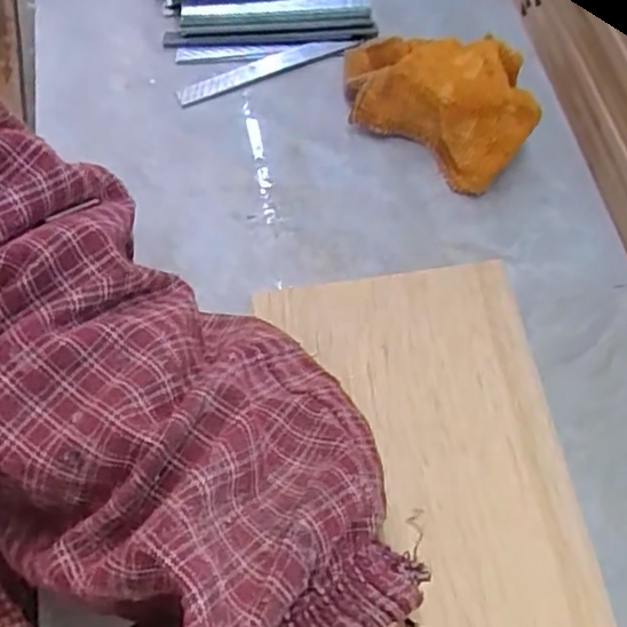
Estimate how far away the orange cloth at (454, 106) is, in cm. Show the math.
Edges: (349, 114), (542, 114)
Physical span: about 10.6 cm
Span in pixels = 542 - 349 = 193 px
Focal length: about 670 px
Distance from the camera = focal length * physical span / span in pixels = 670 * 10.6 / 193 = 36.8 cm
